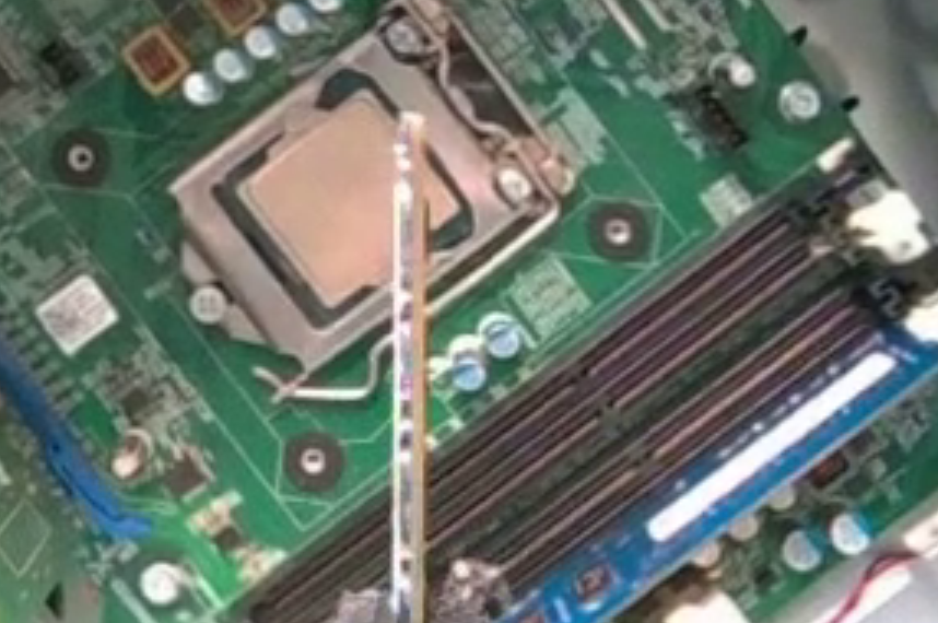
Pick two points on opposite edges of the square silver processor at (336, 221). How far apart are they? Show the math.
Real span ~ 6.8 cm
Endpoints: (230, 307), (503, 86)
Span in pixels = sqrt((503 - 230)**2 + (307 - 86)**2) = 351 px
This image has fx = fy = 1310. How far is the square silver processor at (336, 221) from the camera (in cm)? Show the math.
Distance from the camera = focal length * real span / span in pixels = 1310 * 6.8 / 351 = 25.4 cm
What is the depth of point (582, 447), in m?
0.251
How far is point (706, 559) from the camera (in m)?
0.245
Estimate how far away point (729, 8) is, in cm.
25.4
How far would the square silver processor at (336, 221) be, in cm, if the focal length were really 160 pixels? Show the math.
Distance from the camera = focal length * real span / span in pixels = 160 * 6.8 / 351 = 3.1 cm
